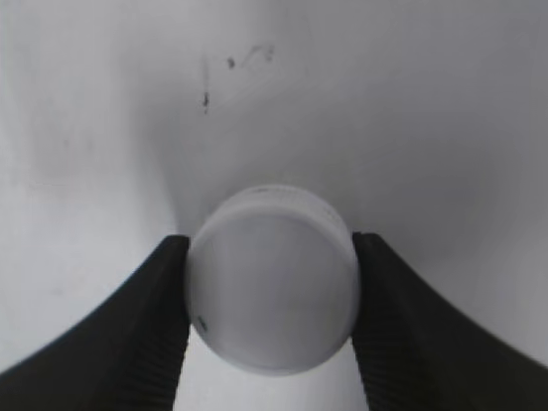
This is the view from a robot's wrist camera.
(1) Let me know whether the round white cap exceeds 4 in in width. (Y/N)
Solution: N
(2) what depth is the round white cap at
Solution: Roughly 4.2 in from the viewpoint.
